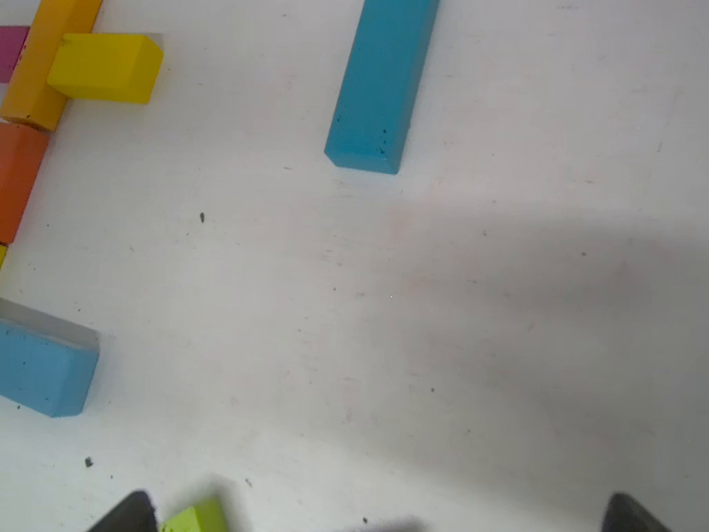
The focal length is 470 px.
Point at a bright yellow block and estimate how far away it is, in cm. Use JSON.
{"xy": [104, 66], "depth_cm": 24.4}
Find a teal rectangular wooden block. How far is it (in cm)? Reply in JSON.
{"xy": [383, 66], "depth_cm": 19.3}
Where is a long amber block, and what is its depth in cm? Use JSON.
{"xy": [53, 48], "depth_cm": 26.0}
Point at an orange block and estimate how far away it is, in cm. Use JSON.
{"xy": [2, 181], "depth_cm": 24.7}
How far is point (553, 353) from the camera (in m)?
0.163
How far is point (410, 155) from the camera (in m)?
0.196
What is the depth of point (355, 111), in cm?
19.2
